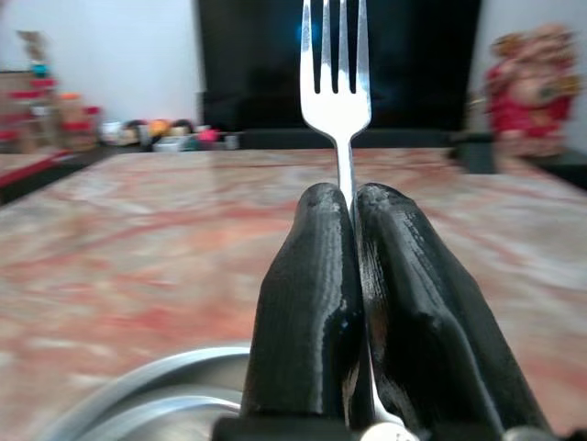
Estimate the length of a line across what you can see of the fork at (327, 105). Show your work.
Real span ≈ 2.2 cm
Edge pixels: (302, 107), (369, 104)
Span in pixels = √((369 - 302)² + (107 - 104)²) = 67 px
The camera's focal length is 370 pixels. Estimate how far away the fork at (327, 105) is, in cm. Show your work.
Distance from the camera = focal length × real span / span in pixels = 370 × 2.2 / 67 = 12.1 cm
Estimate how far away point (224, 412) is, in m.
0.169
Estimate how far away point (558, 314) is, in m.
0.290
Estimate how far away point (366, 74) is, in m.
0.122
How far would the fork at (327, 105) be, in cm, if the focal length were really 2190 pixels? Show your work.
Distance from the camera = focal length × real span / span in pixels = 2190 × 2.2 / 67 = 71.9 cm
